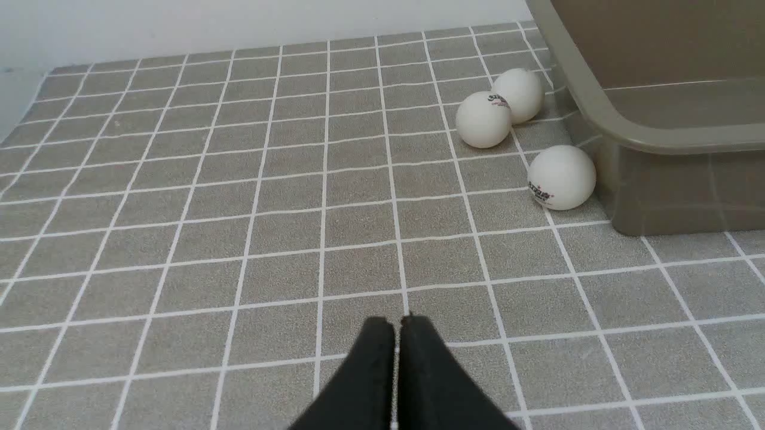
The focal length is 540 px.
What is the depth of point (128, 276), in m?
0.325
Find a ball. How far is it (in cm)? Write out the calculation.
Location: (562, 169)
Opposite edges: (528, 177), (595, 177)
Size in the image = 595 - 528 = 67 px
Real size: about 4.0 cm
Distance from the camera = focal length * real size / size in the image = 540 * 4.0 / 67 = 32.2 cm
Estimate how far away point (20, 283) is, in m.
0.327
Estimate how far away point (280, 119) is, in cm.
44.7
